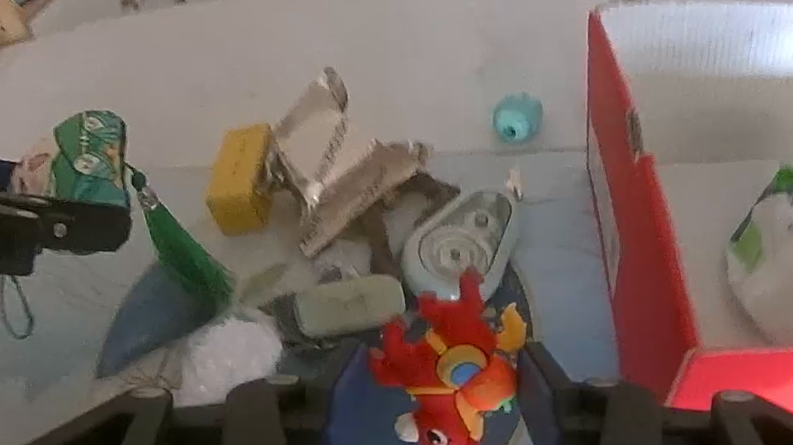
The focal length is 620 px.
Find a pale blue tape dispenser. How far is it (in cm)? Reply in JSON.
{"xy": [460, 240], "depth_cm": 31.8}
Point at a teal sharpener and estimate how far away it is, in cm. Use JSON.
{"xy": [517, 118], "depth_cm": 38.9}
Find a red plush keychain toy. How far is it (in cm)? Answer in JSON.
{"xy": [451, 367], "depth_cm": 13.8}
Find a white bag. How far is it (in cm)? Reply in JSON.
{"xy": [233, 351], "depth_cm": 27.5}
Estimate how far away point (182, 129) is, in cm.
46.0
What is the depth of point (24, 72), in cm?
60.9
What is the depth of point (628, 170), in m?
0.244
